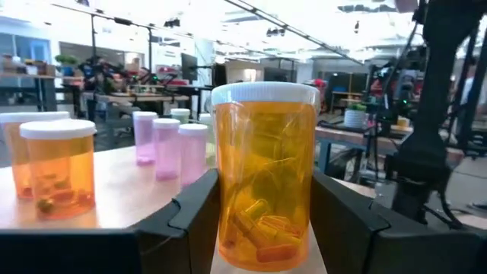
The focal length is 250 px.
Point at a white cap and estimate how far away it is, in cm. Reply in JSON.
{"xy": [264, 93], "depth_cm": 8.7}
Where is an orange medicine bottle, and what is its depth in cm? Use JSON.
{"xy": [263, 175], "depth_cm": 9.0}
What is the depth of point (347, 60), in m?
5.00
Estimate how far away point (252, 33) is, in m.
4.88
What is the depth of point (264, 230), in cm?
9.1
